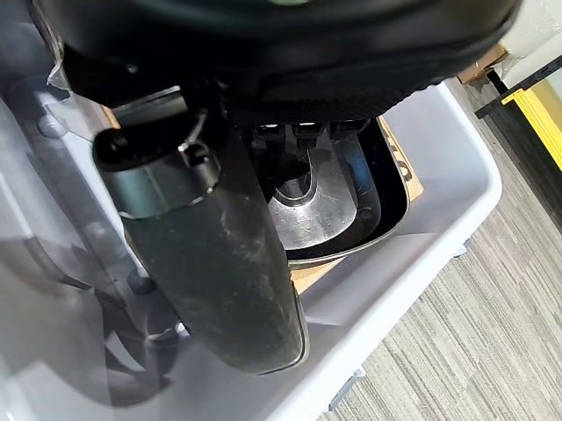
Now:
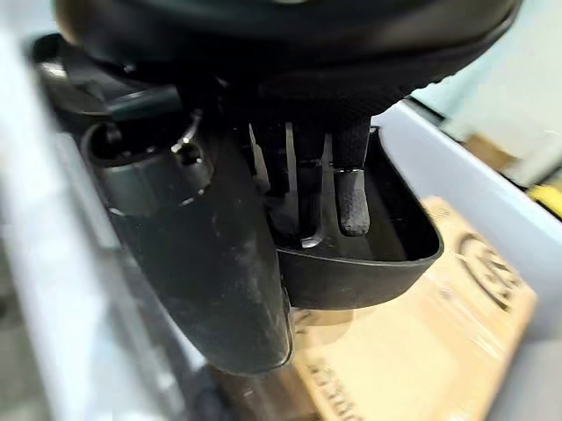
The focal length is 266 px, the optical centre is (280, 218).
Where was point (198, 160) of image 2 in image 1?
on the gripper
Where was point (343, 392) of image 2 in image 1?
hidden
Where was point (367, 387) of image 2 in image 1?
hidden
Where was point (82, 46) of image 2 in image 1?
on the gripper
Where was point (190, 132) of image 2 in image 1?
on the gripper
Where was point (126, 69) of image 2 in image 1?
on the gripper
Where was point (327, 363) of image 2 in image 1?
hidden
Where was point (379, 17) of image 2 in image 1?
on the gripper
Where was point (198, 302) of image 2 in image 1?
on the gripper
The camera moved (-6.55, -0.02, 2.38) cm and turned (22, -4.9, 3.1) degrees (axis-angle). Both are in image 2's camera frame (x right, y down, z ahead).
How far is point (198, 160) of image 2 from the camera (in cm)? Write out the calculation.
Same point in image 1: it moves with the camera, so can't triangulate
Depth by eye ≈ 4.8 cm
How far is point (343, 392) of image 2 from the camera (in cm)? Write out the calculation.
Same point in image 1: hidden, so can't triangulate
Depth by eye ≈ 13.5 cm
